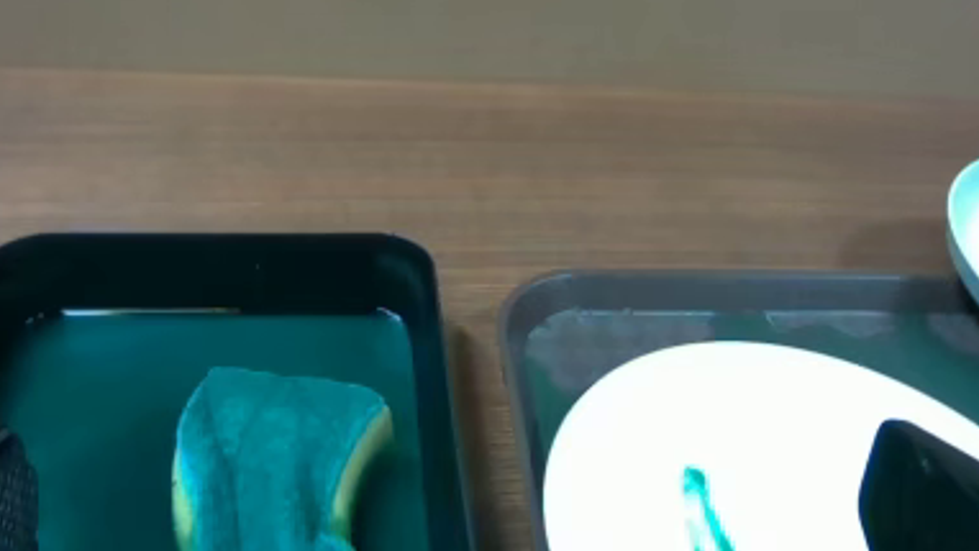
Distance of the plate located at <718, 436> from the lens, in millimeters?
I'd say 322mm.
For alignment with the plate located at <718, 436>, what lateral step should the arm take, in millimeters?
About 105mm to the right.
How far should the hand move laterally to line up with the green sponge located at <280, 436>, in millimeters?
From here, 56mm to the left.
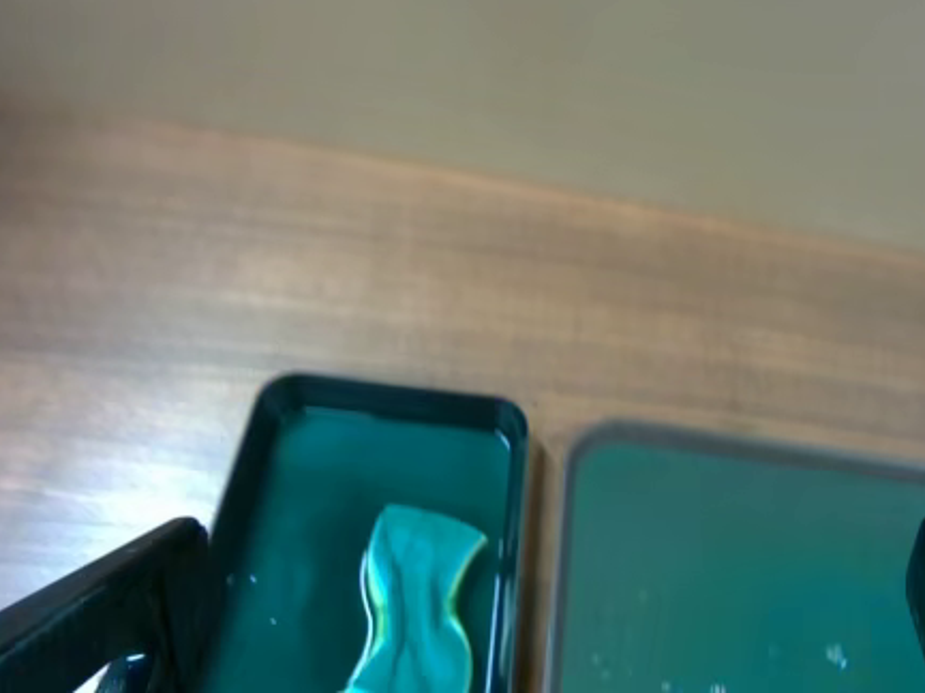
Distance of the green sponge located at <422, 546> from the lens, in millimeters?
I'd say 427mm.
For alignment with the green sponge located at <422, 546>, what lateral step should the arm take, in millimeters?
About 88mm to the left.
